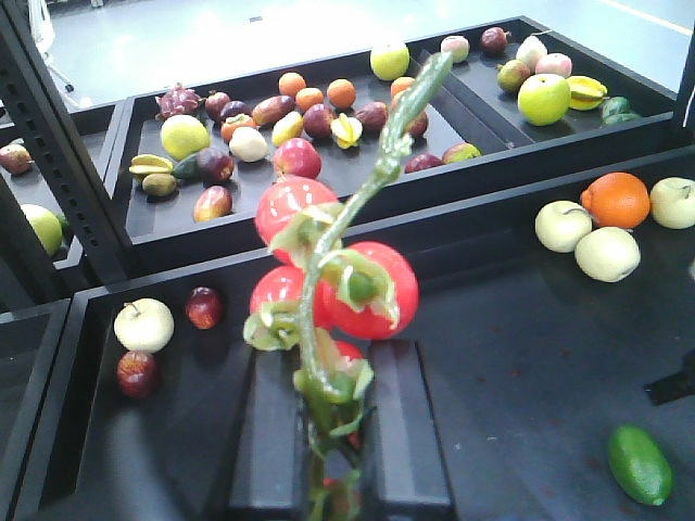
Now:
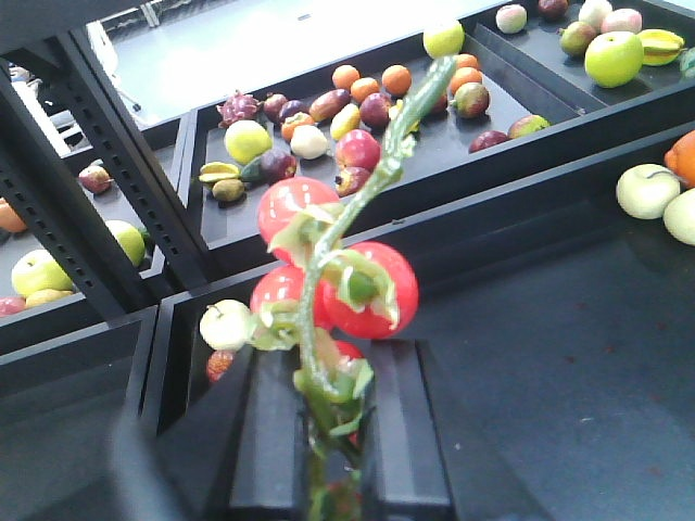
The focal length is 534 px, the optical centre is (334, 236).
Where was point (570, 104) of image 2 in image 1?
[501, 137]
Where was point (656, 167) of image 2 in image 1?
[572, 204]
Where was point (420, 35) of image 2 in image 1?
[368, 53]
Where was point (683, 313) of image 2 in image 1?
[585, 342]
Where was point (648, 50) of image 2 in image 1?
[575, 95]
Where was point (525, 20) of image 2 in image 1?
[467, 51]
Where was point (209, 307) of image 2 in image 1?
[126, 305]
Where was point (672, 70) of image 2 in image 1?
[594, 115]
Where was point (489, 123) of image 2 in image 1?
[425, 146]
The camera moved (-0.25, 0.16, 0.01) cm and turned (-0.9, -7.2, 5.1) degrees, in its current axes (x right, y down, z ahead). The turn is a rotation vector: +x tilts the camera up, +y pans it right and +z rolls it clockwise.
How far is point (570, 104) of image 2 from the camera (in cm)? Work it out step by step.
In image 1: (501, 137)
Lens distortion: small
Without the rotation = (501, 137) rotated by (0.9, 7.2, -5.1) degrees = (568, 105)
Shift in x = 568 − 570 = -2 px, too small to triangulate
Estimated depth ≈ 110.7 cm
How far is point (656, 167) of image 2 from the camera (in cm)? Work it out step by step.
In image 1: (572, 204)
Lens distortion: small
Without the rotation = (572, 204) rotated by (0.9, 7.2, -5.1) degrees = (653, 167)
Shift in x = 653 − 656 = -3 px, too small to triangulate
Estimated depth ≈ 81.0 cm
